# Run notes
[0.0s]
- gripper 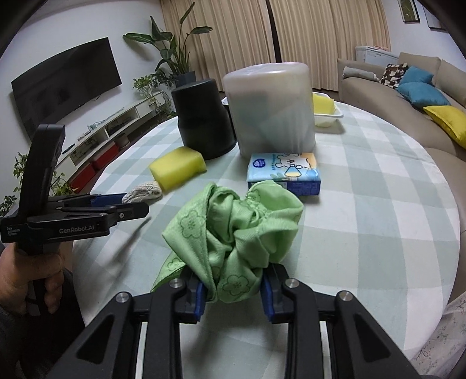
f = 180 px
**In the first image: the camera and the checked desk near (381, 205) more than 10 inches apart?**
Nope.

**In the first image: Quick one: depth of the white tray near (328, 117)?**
10.5 inches, roughly.

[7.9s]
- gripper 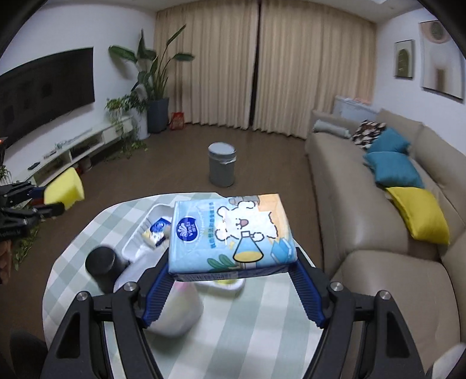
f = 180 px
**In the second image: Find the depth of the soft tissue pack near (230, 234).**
Close to 4.0 inches.

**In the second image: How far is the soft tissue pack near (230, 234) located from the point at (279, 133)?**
Best guess: 112.2 inches.

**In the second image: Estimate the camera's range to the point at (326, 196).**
The depth is 39.1 inches.

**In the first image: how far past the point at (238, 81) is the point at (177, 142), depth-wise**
The point at (177, 142) is 7.3 inches farther back.

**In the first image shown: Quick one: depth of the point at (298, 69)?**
6.4 inches from the camera.

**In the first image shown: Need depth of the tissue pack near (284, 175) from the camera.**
Its depth is about 6.7 inches.

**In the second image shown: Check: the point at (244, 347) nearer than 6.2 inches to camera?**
Nope.

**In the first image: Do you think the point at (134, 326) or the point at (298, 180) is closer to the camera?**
Going with the point at (134, 326).

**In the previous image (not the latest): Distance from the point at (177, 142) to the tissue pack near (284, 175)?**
Approximately 10.3 inches.

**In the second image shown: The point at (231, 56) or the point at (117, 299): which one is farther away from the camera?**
The point at (231, 56) sits farther back.

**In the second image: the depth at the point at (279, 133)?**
The camera is 106.6 inches from the point at (279, 133).

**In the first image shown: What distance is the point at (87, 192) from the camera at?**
It's roughly 50.9 inches from the lens.

